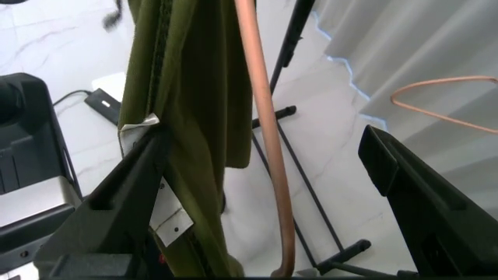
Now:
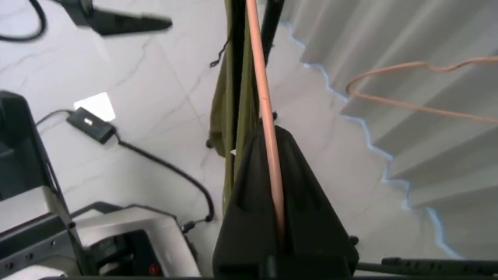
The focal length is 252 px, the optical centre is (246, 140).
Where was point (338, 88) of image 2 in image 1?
[362, 86]
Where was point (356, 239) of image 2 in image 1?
[369, 243]
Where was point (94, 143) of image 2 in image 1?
[110, 125]
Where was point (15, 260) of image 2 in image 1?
[31, 248]
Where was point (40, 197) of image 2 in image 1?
[57, 187]
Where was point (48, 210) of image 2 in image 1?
[64, 201]
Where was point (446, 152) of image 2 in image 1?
[475, 164]
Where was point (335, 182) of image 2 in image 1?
[351, 183]
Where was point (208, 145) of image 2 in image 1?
hidden
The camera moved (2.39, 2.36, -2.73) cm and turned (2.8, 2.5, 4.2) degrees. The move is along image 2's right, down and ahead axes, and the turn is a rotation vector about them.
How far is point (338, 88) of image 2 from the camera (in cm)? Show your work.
Match in image 1: (362, 86)
Lens distortion: small
With the camera's turn undone = (362, 86) rotated by (-2.8, -2.5, -4.2) degrees = (344, 92)
Shift in x = 344 - 338 = 6 px, too small to triangulate
Depth: about 145.1 cm
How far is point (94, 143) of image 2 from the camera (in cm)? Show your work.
Match in image 1: (110, 125)
Lens distortion: small
With the camera's turn undone = (110, 125) rotated by (-2.8, -2.5, -4.2) degrees = (95, 148)
Shift in y = 148 - 143 = 5 px, too small to triangulate
Depth: about 117.6 cm
